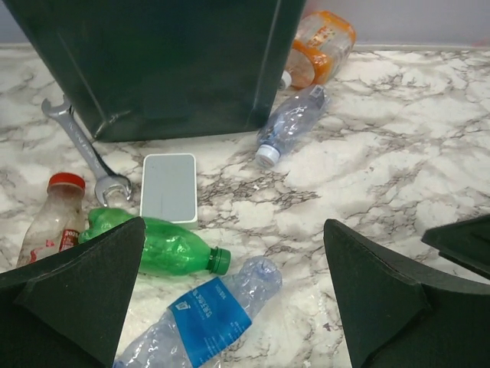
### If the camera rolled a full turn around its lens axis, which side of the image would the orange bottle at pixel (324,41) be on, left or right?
right

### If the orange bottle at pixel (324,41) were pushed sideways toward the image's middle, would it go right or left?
left

